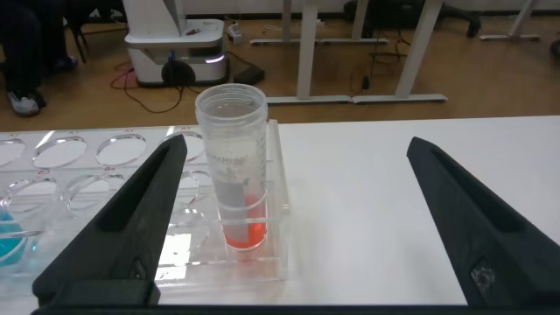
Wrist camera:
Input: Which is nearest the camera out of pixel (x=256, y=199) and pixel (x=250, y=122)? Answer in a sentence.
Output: In the comparison between pixel (x=256, y=199) and pixel (x=250, y=122), the closer to the camera is pixel (x=250, y=122).
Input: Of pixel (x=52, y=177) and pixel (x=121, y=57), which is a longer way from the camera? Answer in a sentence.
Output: Given pixel (x=52, y=177) and pixel (x=121, y=57), the farther one from the lens is pixel (x=121, y=57).
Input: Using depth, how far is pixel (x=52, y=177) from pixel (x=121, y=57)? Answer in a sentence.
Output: Measured point to point, pixel (x=52, y=177) and pixel (x=121, y=57) are 2376 mm apart.
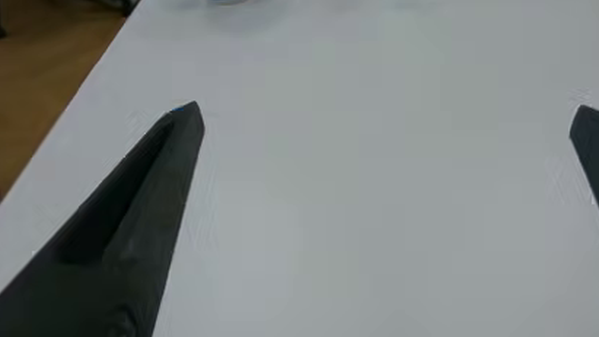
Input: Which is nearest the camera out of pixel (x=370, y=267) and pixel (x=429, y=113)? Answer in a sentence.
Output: In the comparison between pixel (x=370, y=267) and pixel (x=429, y=113), the closer to the camera is pixel (x=370, y=267).
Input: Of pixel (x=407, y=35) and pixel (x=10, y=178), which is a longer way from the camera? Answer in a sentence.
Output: Given pixel (x=407, y=35) and pixel (x=10, y=178), the farther one from the lens is pixel (x=10, y=178).
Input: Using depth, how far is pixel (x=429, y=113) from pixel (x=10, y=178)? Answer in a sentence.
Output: Measured point to point, pixel (x=429, y=113) and pixel (x=10, y=178) are 1472 mm apart.
